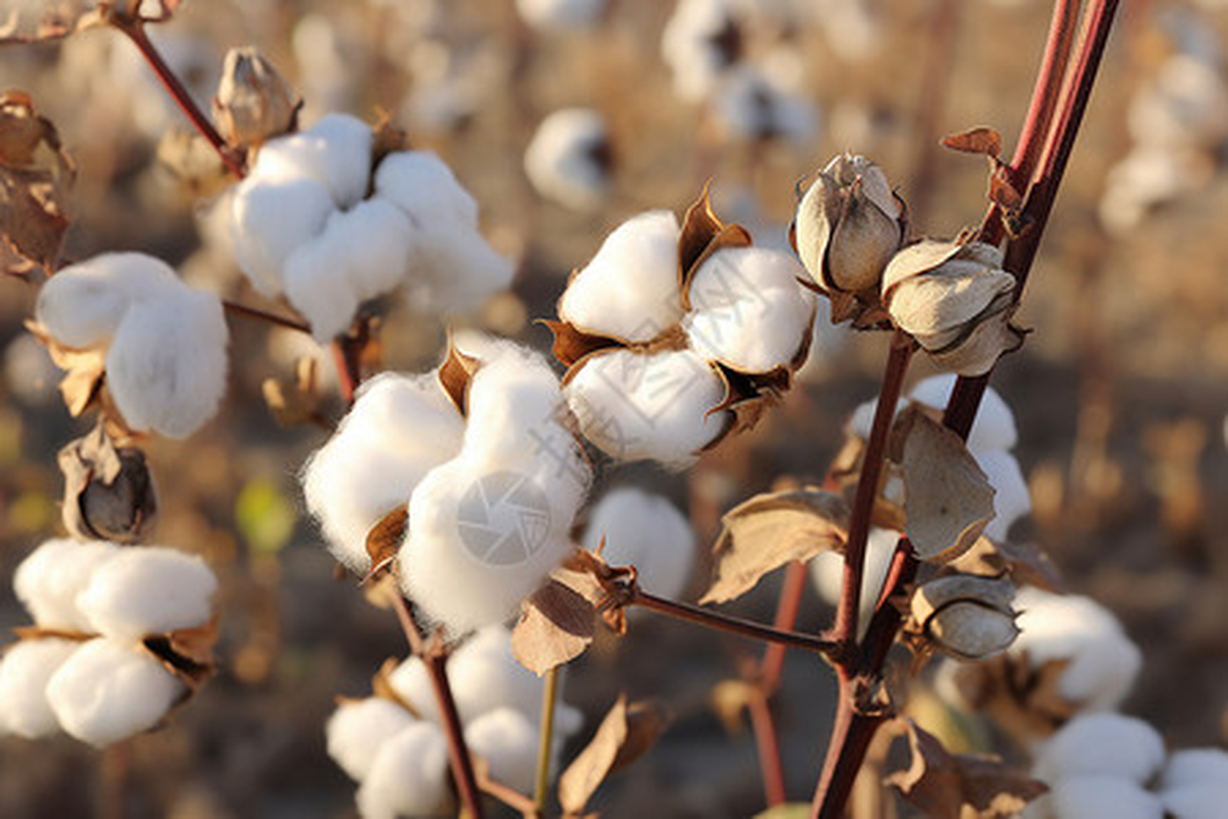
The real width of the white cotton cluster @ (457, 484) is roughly 0.072 m.
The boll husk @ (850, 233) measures 0.029 m across.
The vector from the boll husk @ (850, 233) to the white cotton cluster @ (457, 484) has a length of 0.121 m.
